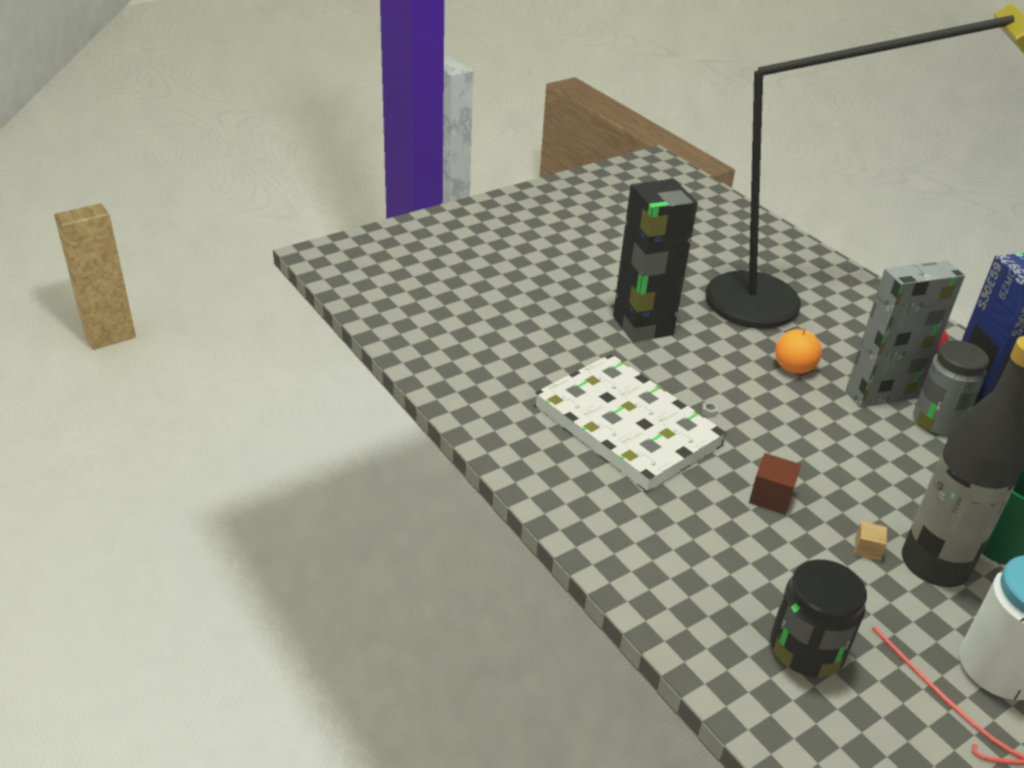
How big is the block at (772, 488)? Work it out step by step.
Physical span: about 6.1 cm
Edges: (767, 508), (782, 458)
Apparent span = sqrt((782 - 767)^2 + (508 - 458)^2) = 52 px
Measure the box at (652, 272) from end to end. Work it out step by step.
Physical span: about 22.6 cm
Edges: (644, 340), (665, 180)
Apparent span = sqrt((665 - 644)^2 + (340 - 180)^2) = 161 px
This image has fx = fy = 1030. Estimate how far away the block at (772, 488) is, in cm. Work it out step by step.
Distance = focal length * physical span / apparent span = 1030 * 6.1 / 52 = 120.8 cm
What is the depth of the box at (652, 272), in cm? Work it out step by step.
Distance = focal length * physical span / apparent span = 1030 * 22.6 / 161 = 144.6 cm
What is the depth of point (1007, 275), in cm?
124.9
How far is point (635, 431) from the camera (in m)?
1.272
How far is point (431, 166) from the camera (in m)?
2.366
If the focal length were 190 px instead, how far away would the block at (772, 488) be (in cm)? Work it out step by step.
Distance = focal length * physical span / apparent span = 190 * 6.1 / 52 = 22.3 cm
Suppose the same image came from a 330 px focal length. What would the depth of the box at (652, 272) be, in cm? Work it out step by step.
Distance = focal length * physical span / apparent span = 330 * 22.6 / 161 = 46.3 cm
